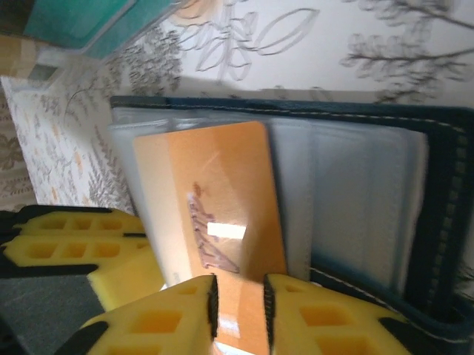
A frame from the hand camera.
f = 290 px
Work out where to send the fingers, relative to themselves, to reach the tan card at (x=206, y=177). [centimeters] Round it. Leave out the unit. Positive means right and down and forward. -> (-1, -3, +2)
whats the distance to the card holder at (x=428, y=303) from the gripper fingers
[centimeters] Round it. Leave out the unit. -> 5
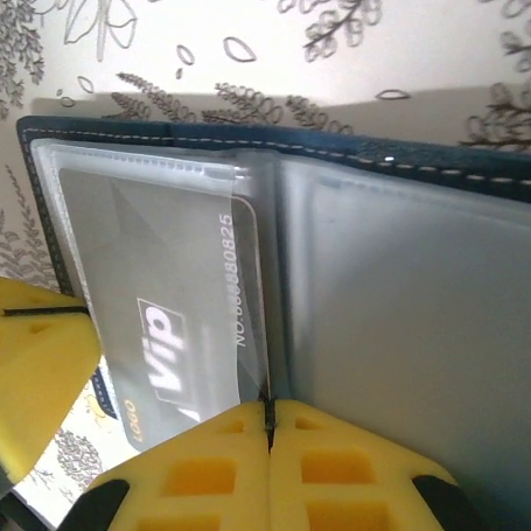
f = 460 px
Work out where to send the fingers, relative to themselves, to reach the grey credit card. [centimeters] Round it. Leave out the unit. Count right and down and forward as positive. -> (-2, -3, +1)
